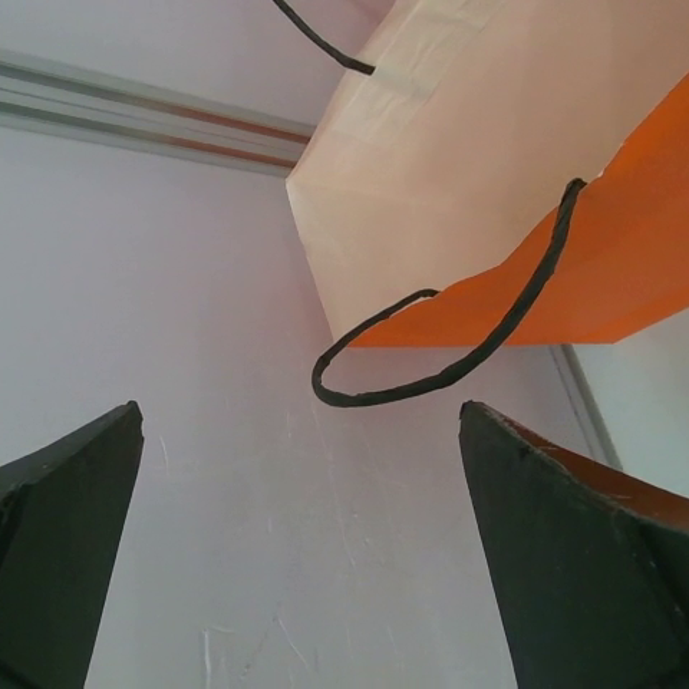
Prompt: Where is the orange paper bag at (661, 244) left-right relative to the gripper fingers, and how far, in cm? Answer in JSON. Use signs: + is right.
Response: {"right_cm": 15.5}

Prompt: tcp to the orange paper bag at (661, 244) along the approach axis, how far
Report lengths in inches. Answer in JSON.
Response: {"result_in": 4.1}

